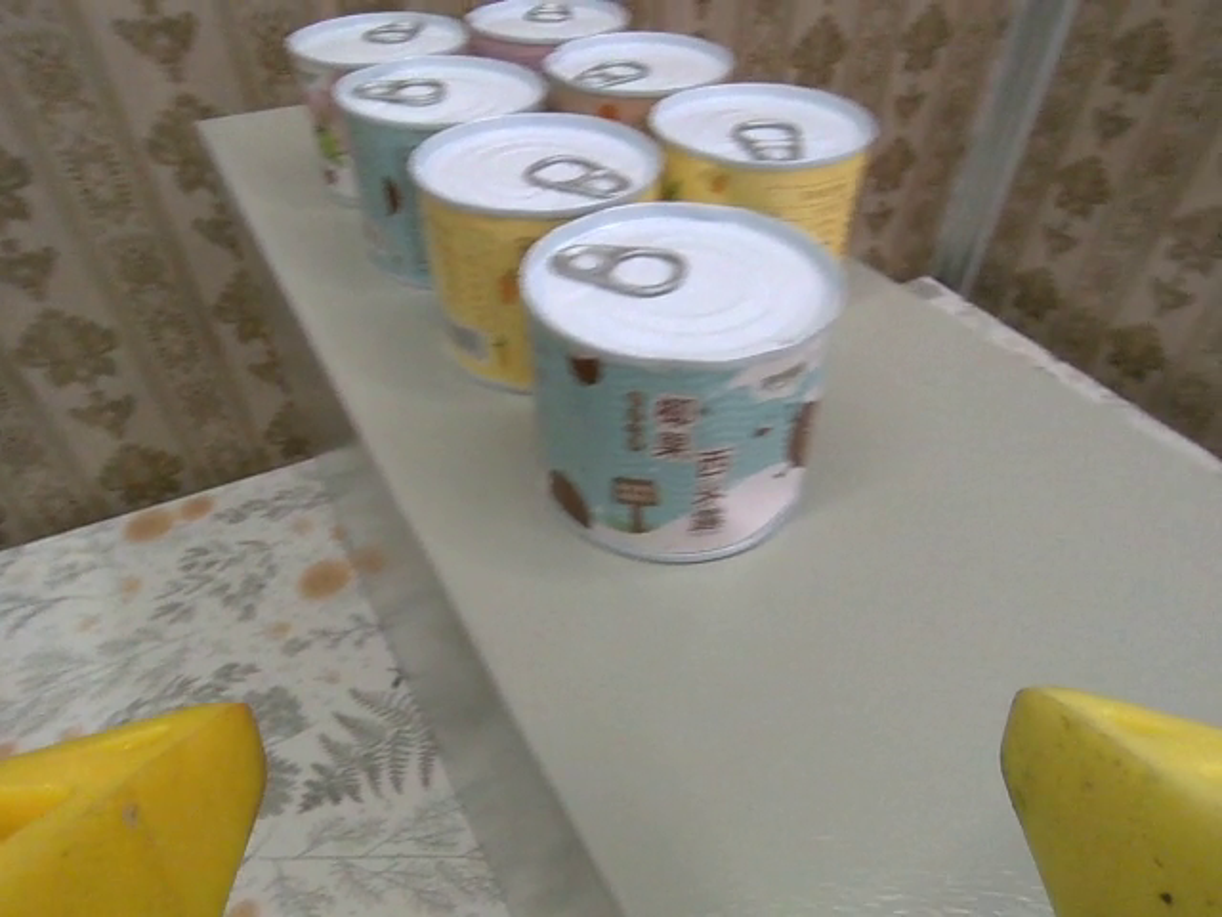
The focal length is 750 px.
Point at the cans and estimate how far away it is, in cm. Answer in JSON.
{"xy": [682, 383], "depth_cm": 15.1}
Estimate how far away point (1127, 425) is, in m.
0.230
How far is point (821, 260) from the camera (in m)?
0.180
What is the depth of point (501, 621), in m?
0.176
